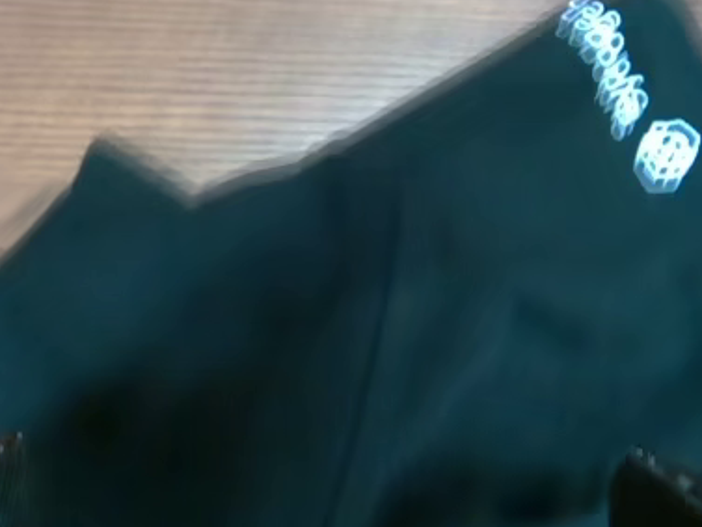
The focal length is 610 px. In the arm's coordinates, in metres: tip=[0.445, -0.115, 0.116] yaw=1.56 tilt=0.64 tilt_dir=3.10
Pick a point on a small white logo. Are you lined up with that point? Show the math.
Small white logo: pixel (669, 148)
Going straight down, the gripper lands at: (319, 412)
Error right in the image ≈ 0.125 m
Error up in the image ≈ 0.093 m
Image right, in the arm's axes = (cos(yaw), sin(yaw)) = (cos(1.56), sin(1.56)) = (0.011, 1.000)
Image up, in the arm's axes = (-sin(yaw), cos(yaw)) = (-1.000, 0.011)
Move = error right * image right + error up * image up = 0.125 * (0.011, 1.000) + 0.093 * (-1.000, 0.011) = (-0.092, 0.126) m
Target = tip + move = (0.445, -0.115) + (-0.092, 0.126) = (0.353, 0.011) m
Length of the move = sqrt((-0.092)^2 + 0.126^2) = 0.156 m
Lined up (within 0.02 m)? 0.156 >= 0.02, so no
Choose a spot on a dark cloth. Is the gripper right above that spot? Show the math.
Dark cloth: pixel (334, 365)
Going straight down, the gripper lands at: (319, 412)
Error right in the image ≈ 0.005 m
Error up in the image ≈ 0.016 m
Image right, in the arm's axes = (cos(yaw), sin(yaw)) = (cos(1.56), sin(1.56)) = (0.011, 1.000)
Image up, in the arm's axes = (-sin(yaw), cos(yaw)) = (-1.000, 0.011)
Move = error right * image right + error up * image up = 0.005 * (0.011, 1.000) + 0.016 * (-1.000, 0.011) = (-0.016, 0.005) m
Target = tip + move = (0.445, -0.115) + (-0.016, 0.005) = (0.429, -0.110) m
Length of the move = sqrt((-0.016)^2 + 0.005^2) = 0.017 m
Lined up (within 0.02 m)? 0.017 < 0.02, so yes
